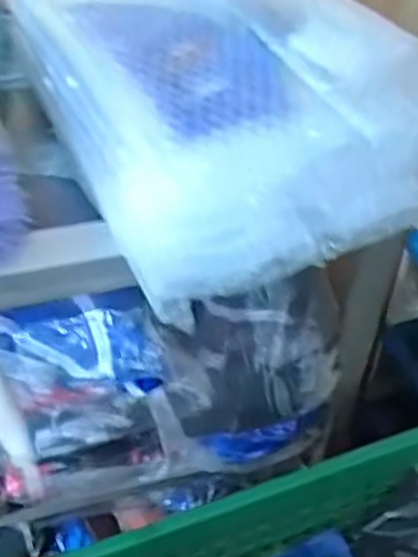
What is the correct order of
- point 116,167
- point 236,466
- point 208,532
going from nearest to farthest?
point 116,167 → point 208,532 → point 236,466

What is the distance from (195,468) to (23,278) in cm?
34.1

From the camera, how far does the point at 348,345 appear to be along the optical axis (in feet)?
2.285

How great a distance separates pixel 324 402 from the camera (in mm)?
720

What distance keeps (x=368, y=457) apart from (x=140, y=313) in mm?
297

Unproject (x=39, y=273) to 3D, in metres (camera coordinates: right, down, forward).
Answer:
(-0.116, -0.003, 0.504)

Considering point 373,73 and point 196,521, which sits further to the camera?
point 196,521

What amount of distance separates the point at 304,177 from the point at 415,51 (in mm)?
132

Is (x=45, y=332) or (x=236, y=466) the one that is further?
(x=236, y=466)

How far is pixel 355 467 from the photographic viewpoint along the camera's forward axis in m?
0.697

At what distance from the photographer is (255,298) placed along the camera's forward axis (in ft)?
2.185

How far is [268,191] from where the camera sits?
1.550 feet

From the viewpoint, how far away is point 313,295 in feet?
2.269

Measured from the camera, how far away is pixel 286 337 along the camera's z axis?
0.695m

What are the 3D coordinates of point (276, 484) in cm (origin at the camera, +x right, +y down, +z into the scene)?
(6.6, 20.2, 68.8)

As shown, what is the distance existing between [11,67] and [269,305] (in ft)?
1.084

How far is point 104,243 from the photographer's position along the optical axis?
1.711 ft

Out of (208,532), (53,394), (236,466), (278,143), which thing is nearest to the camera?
(278,143)

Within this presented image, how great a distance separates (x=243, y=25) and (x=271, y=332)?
0.287m

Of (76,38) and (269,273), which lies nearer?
(269,273)

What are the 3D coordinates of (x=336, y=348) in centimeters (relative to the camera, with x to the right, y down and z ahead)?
(12.6, 6.9, 69.8)

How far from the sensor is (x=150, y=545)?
2.181ft

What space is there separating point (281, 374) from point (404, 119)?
30.4 centimetres
